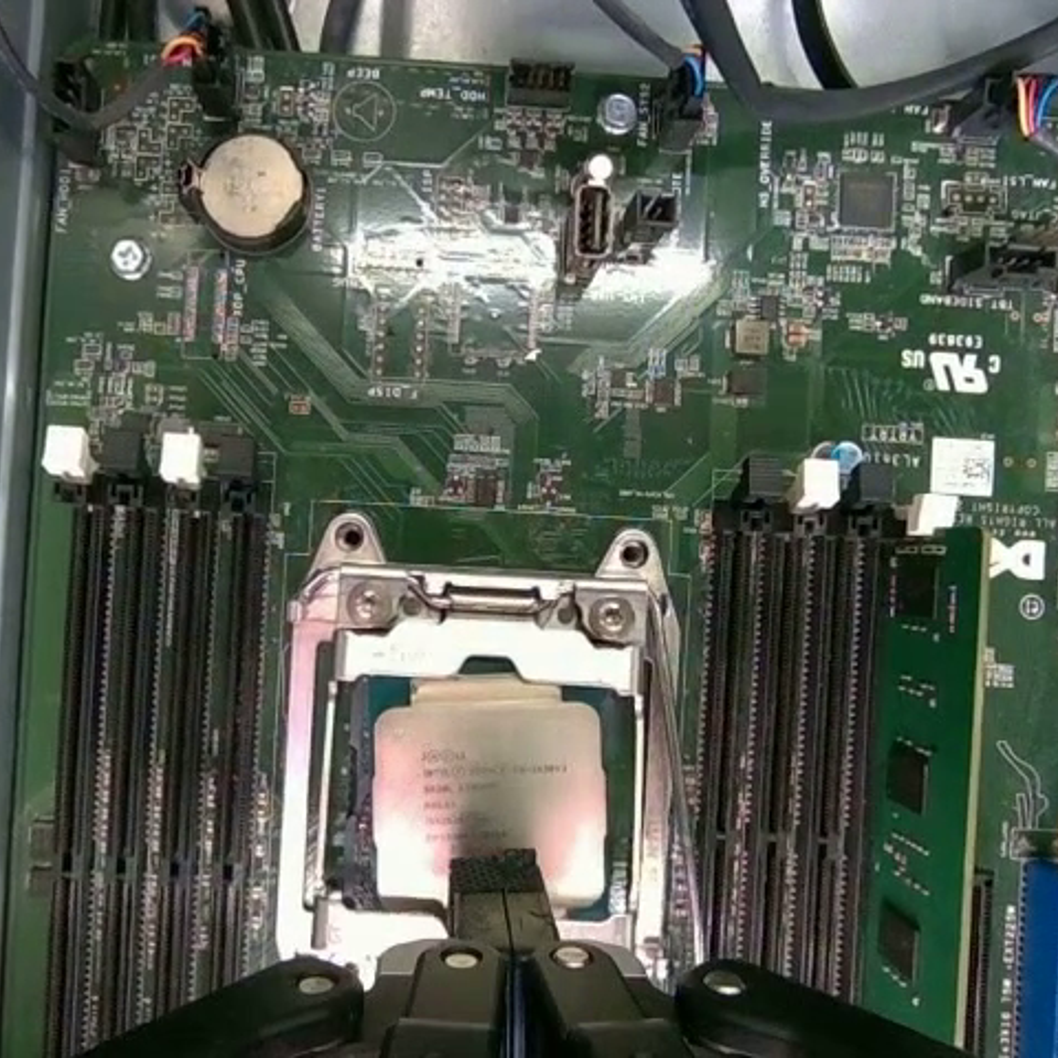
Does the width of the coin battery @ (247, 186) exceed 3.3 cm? no
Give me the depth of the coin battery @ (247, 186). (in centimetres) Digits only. 16.6
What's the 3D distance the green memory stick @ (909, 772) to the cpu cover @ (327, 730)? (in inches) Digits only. 4.2
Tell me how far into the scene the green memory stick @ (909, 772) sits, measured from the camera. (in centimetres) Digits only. 15.6
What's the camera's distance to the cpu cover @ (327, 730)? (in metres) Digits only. 0.167
